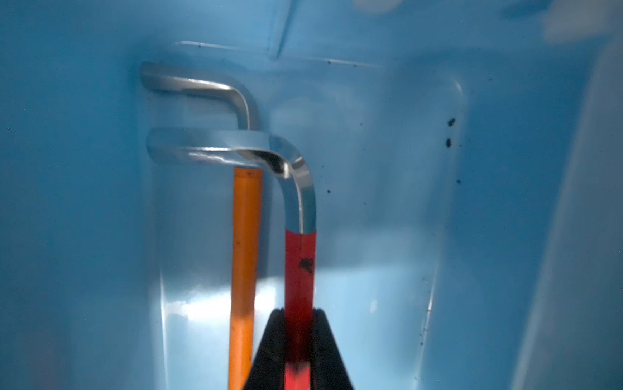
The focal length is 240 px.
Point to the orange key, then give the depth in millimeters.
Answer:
(244, 255), 97 millimeters

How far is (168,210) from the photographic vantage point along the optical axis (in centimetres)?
9.7

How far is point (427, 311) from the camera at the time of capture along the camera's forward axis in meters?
0.14

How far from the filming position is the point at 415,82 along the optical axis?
4.25 inches

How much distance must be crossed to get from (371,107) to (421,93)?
0.03 metres

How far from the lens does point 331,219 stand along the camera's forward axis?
11.4 centimetres

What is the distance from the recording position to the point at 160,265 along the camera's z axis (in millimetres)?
101

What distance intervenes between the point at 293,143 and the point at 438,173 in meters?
0.07

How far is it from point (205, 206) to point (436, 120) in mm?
110

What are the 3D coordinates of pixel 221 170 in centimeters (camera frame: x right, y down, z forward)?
(-3.8, -1.0, 9.7)

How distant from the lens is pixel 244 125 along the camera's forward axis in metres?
0.09

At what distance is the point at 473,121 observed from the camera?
0.12 meters

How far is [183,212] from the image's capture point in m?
0.10

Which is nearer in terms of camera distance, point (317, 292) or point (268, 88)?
point (268, 88)

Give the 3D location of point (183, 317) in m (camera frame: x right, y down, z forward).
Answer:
(-0.058, 0.052, 0.108)

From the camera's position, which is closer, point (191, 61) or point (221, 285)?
point (191, 61)

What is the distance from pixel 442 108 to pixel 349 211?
0.06 metres

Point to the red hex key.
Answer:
[300,260]

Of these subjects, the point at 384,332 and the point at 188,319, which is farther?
the point at 384,332
